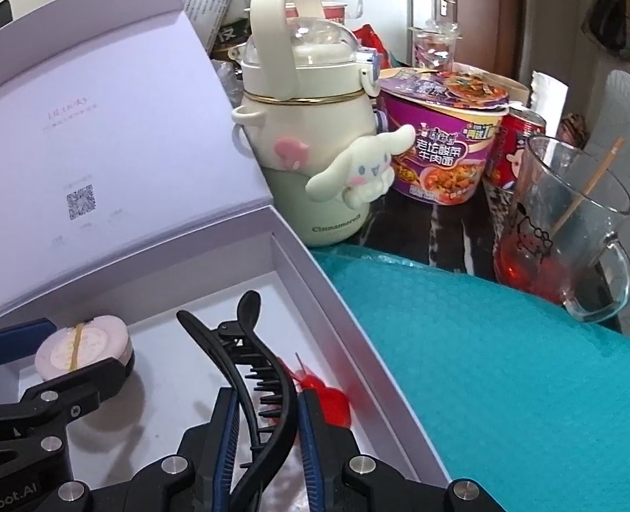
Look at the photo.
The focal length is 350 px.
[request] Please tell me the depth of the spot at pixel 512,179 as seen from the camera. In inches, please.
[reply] about 12.9 inches
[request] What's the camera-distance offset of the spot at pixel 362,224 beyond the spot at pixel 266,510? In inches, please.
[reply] about 5.4 inches
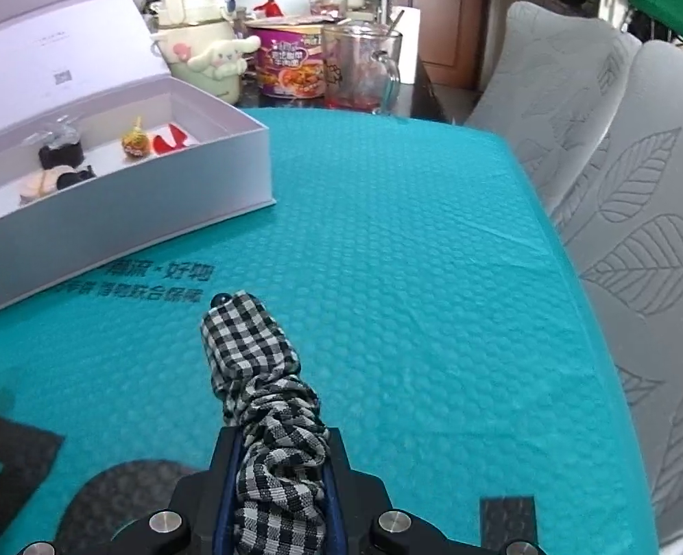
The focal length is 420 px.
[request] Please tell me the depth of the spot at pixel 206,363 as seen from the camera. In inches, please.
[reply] about 7.2 inches
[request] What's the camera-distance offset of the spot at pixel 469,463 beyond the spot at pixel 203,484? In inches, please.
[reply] about 2.8 inches
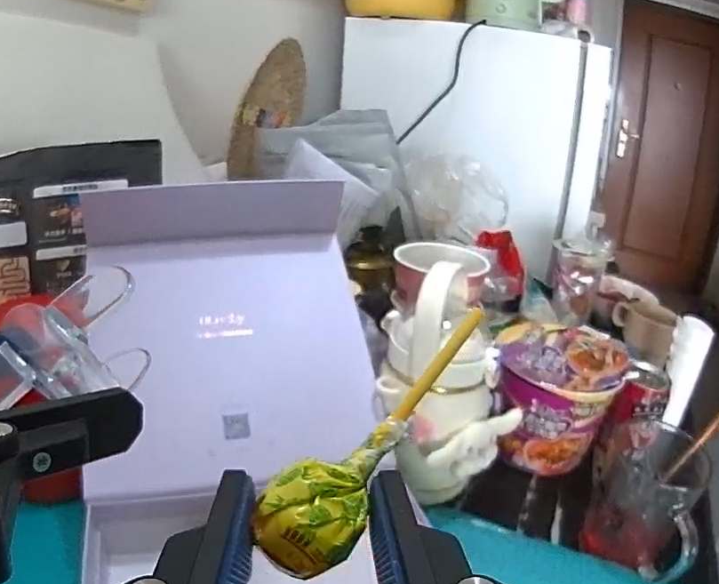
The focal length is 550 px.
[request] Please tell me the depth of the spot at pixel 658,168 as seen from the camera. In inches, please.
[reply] about 129.6 inches
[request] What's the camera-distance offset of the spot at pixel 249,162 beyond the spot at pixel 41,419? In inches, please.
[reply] about 22.7 inches
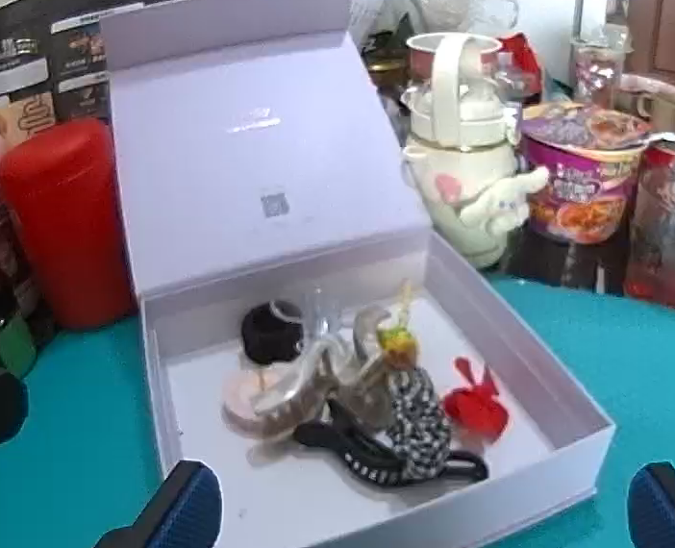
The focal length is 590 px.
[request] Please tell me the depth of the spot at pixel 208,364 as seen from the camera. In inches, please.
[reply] about 16.3 inches
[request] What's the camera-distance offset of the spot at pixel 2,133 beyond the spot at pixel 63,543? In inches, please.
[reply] about 6.2 inches
